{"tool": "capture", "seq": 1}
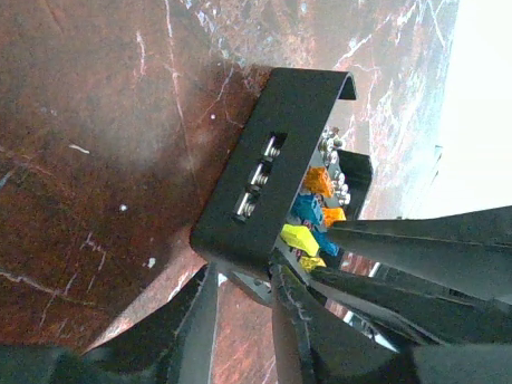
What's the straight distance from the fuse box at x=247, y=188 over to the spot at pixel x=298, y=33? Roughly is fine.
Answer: ~8 cm
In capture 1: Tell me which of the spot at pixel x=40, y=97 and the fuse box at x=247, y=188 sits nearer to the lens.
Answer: the spot at pixel x=40, y=97
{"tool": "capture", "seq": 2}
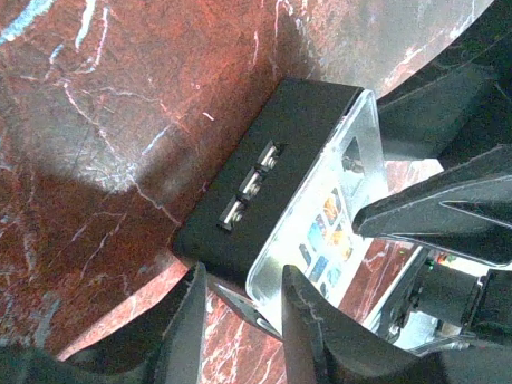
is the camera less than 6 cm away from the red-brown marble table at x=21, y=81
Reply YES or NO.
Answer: NO
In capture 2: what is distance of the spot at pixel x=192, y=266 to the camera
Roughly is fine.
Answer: ~14 cm
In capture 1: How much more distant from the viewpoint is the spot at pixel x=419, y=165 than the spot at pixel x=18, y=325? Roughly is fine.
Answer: ~45 cm
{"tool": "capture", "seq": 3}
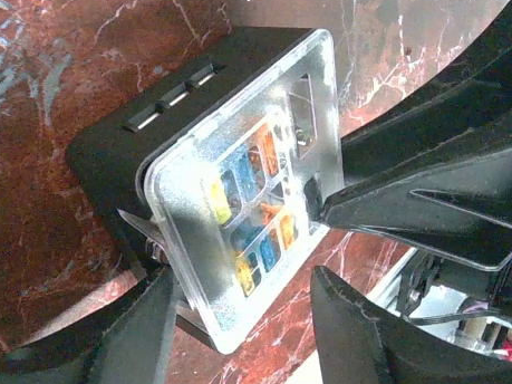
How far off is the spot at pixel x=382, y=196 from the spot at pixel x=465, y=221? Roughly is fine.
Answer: ~4 cm
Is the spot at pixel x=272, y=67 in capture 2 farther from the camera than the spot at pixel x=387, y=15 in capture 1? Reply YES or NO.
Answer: NO
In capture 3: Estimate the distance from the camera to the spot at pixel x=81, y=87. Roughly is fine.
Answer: ~12 cm
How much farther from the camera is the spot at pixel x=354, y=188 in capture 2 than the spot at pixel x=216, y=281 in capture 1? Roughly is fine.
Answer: 3 cm
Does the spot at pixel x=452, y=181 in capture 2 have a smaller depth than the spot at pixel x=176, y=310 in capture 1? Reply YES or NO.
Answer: NO
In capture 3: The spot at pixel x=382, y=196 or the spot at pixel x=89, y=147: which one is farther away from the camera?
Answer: the spot at pixel x=382, y=196
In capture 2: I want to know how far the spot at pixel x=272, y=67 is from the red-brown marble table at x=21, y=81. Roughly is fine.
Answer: ~10 cm
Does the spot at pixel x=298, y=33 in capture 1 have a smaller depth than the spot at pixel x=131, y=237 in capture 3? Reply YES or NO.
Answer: NO
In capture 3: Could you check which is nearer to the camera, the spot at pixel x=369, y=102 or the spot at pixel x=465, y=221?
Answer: the spot at pixel x=465, y=221
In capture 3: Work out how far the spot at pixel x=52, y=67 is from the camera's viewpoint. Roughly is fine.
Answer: ~11 cm
